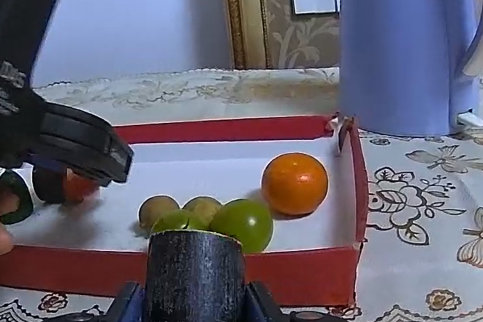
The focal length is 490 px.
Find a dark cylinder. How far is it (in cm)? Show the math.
Location: (196, 270)
Edges: (144, 285), (243, 290)
Apparent span = √((243 - 144)² + (290 - 285)²) = 99 px
True span ≈ 2.7 cm
Distance = focal length × true span / apparent span = 490 × 2.7 / 99 = 13.4 cm
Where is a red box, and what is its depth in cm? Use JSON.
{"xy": [218, 163], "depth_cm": 40.6}
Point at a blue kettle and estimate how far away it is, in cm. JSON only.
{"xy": [415, 47], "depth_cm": 39.3}
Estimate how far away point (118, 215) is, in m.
0.35
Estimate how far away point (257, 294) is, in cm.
12.2
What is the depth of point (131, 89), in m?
0.70
